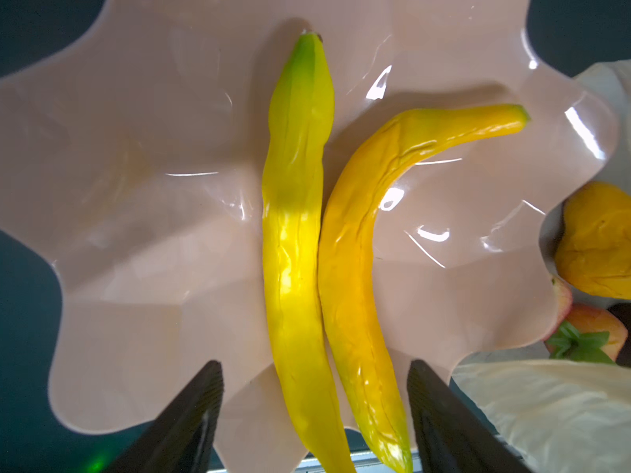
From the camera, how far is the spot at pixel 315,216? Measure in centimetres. 13.2cm
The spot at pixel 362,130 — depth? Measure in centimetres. 14.3cm
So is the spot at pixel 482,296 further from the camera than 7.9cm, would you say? Yep
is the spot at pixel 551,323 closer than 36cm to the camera Yep
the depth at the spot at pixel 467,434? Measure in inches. 2.5in
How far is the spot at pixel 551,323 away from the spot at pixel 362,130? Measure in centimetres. 14.4cm
